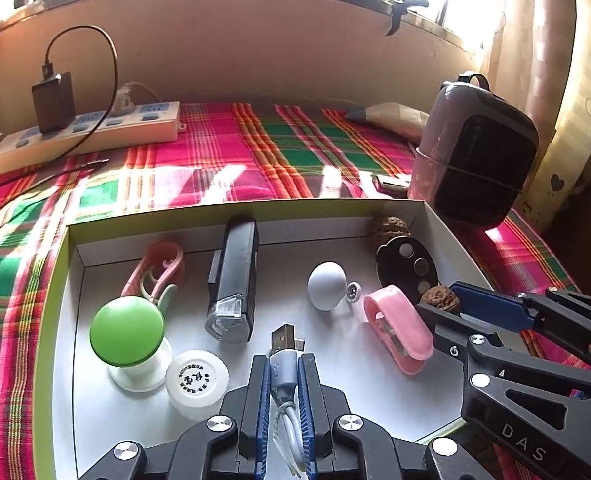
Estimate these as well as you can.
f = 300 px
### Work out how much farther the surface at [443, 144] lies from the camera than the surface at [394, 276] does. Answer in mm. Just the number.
37

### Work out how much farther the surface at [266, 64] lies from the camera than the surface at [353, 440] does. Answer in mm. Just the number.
363

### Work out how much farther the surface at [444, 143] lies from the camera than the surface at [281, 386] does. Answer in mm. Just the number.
114

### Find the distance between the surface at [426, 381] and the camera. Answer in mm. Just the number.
146

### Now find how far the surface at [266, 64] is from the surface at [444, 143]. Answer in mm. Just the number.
335

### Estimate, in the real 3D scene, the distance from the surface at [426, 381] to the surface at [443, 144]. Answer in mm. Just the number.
178

